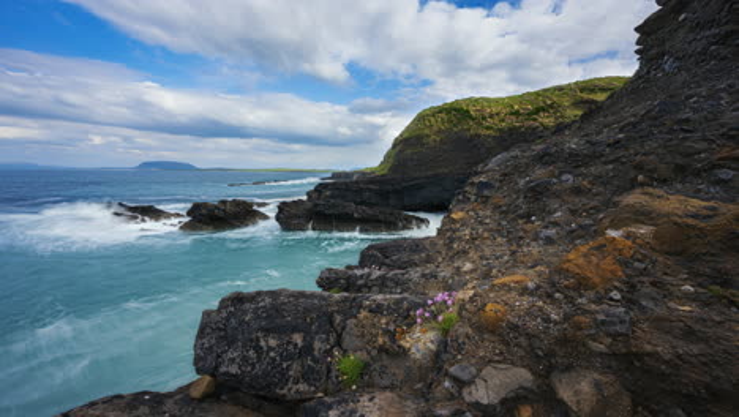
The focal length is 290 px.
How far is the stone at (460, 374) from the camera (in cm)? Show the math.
Opposite edges: (447, 372), (477, 372)
Actual span ≈ 32.8 cm
Span in the image = 477 - 447 = 30 px
Distance = focal length × actual span / span in the image = 290 × 32.8 / 30 = 317.1 cm
